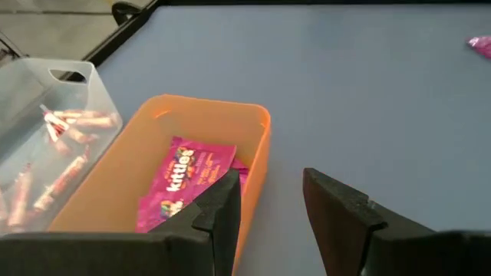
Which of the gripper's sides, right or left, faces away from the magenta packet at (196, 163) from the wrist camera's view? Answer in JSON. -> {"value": "right"}
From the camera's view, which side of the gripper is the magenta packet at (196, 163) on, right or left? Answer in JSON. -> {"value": "left"}
